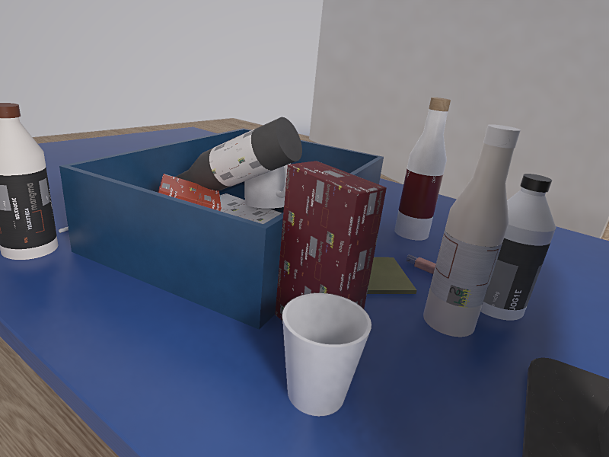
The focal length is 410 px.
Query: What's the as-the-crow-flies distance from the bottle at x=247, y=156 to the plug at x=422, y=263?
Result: 296 mm.
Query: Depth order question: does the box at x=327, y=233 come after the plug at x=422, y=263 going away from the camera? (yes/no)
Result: No.
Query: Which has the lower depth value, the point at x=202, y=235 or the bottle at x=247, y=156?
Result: The point at x=202, y=235.
